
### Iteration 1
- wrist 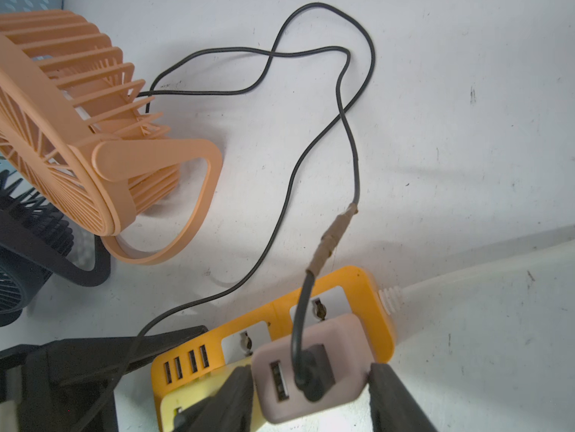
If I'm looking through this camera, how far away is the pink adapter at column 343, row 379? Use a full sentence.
The pink adapter at column 343, row 379 lies at roughly 3.2 inches from the camera.
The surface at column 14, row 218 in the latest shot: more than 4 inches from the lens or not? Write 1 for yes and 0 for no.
1
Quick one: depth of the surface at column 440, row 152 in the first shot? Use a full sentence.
The surface at column 440, row 152 in the first shot is at a depth of 6.3 inches.

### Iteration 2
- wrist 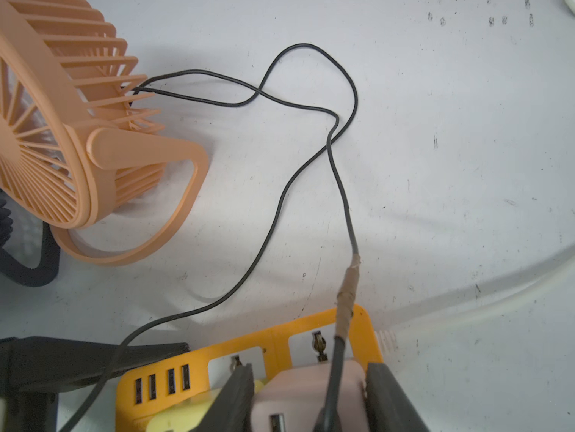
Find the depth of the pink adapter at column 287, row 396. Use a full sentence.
The picture puts the pink adapter at column 287, row 396 at a depth of 3.0 inches.
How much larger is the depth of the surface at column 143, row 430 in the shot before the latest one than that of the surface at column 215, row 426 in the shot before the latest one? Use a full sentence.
Measured from the camera, the surface at column 143, row 430 in the shot before the latest one sits behind the surface at column 215, row 426 in the shot before the latest one by 5.1 inches.
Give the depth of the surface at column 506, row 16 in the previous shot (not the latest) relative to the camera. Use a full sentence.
The picture puts the surface at column 506, row 16 in the previous shot (not the latest) at a depth of 6.4 inches.
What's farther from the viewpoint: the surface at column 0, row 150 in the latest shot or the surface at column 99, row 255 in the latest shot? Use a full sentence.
Of the surface at column 0, row 150 in the latest shot and the surface at column 99, row 255 in the latest shot, the more distant from the viewpoint is the surface at column 99, row 255 in the latest shot.
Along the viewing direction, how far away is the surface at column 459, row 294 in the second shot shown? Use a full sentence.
The camera is separated from the surface at column 459, row 294 in the second shot shown by 6.4 inches.
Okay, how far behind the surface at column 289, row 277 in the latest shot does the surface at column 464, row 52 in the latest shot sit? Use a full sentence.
From the viewpoint, the surface at column 464, row 52 in the latest shot is farther than the surface at column 289, row 277 in the latest shot by approximately 1.6 inches.
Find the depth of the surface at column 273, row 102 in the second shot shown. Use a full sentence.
The range from the camera to the surface at column 273, row 102 in the second shot shown is 9.3 inches.
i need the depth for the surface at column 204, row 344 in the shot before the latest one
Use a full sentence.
The depth of the surface at column 204, row 344 in the shot before the latest one is 6.4 inches.
